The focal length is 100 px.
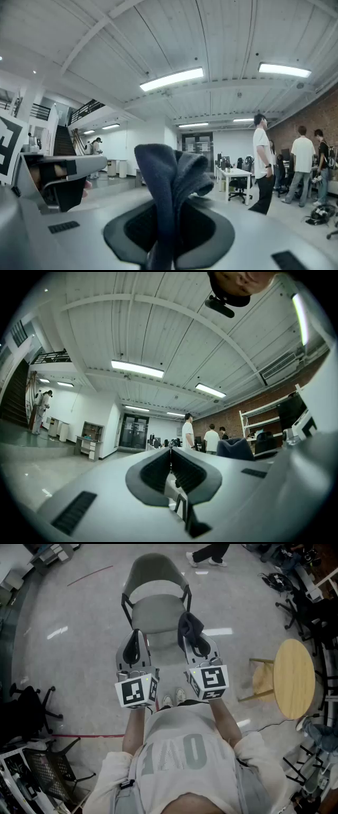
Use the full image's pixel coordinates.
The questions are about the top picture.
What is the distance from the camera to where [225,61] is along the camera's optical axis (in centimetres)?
156.2

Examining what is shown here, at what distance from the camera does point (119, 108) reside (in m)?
3.020

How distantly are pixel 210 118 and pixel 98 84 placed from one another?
400.7 cm

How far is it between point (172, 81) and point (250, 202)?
10.501 feet

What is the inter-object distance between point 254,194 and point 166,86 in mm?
3899

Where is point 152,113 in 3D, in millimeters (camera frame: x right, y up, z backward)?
(-671, 855, -4013)

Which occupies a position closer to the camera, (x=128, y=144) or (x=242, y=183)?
(x=242, y=183)

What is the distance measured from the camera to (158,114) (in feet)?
13.357

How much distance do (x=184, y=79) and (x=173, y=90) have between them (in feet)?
2.794

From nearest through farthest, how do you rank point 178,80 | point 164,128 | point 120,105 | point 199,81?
point 178,80, point 199,81, point 120,105, point 164,128

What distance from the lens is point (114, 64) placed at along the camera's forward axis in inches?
67.77

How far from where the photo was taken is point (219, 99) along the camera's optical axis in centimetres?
290.8

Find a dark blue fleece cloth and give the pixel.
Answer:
(170, 177)

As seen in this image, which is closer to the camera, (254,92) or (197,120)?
(254,92)

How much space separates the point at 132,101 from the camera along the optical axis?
3013mm

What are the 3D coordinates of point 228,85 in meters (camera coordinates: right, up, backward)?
(1.324, 1.135, -1.975)

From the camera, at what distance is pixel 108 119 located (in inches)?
170.33

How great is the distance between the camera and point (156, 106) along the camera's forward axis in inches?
136.91
